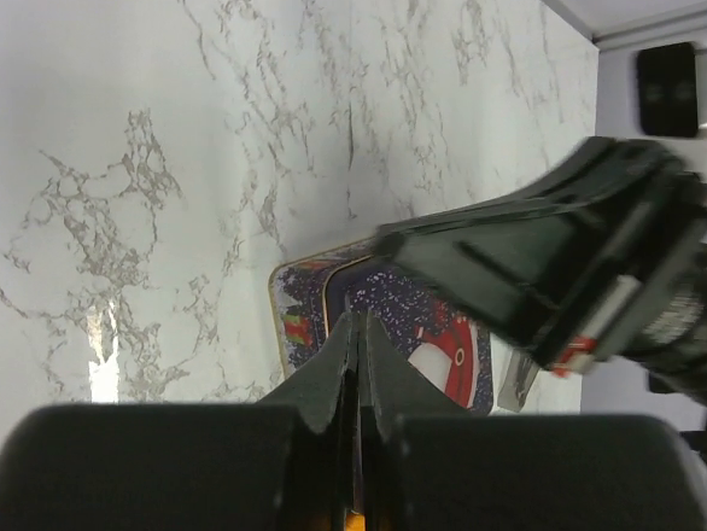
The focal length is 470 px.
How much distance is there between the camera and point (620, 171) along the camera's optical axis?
186 mm

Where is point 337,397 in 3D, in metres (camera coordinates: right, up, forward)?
(-0.003, -0.023, 0.081)

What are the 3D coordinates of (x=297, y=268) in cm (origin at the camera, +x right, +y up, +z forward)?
(-3.5, -0.2, 29.9)

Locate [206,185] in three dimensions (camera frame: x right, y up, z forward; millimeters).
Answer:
(-86, 47, 278)

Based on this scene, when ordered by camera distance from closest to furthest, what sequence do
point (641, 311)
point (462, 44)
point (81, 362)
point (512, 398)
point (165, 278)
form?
point (641, 311)
point (81, 362)
point (165, 278)
point (462, 44)
point (512, 398)

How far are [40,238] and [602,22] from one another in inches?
30.58

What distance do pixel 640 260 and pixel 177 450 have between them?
20.4cm

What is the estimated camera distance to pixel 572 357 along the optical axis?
187mm

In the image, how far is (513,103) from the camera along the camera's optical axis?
1.722ft

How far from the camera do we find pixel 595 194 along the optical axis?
0.184 m

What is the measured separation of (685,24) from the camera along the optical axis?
64.4 cm

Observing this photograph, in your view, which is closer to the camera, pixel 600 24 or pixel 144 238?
pixel 144 238

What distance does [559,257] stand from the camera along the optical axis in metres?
0.198

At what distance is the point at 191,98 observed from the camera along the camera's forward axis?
268mm

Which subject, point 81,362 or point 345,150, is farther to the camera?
point 345,150

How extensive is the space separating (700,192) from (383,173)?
0.783ft

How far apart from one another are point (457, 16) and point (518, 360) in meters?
0.385

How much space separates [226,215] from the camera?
288mm

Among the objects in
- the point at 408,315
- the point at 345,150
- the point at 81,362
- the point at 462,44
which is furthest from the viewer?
the point at 462,44

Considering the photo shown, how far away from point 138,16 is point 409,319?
230 millimetres

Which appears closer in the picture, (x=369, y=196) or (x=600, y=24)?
(x=369, y=196)

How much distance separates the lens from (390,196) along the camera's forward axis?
391mm

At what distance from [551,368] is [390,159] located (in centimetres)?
24.3
